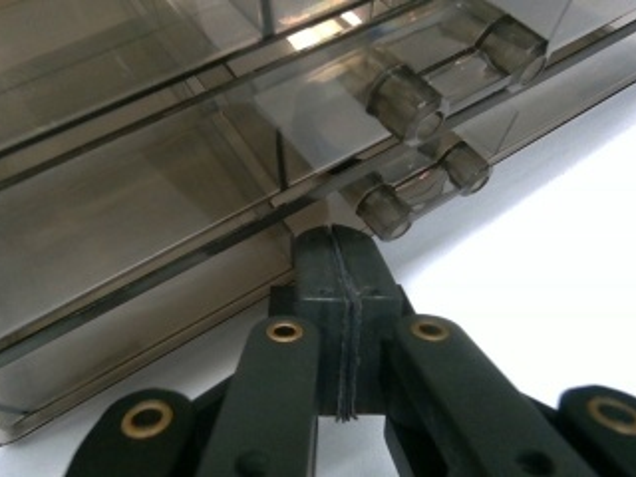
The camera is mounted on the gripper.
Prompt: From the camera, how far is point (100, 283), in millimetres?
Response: Its depth is about 67 millimetres.

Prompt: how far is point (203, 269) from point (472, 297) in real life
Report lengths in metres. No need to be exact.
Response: Just about 0.07 metres.

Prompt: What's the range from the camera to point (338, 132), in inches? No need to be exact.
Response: 3 inches from the camera.

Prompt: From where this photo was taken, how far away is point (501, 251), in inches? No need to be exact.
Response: Roughly 5 inches.

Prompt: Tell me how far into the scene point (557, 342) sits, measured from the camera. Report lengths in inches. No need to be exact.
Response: It's roughly 4 inches from the lens.

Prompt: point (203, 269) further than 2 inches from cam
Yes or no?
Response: Yes.

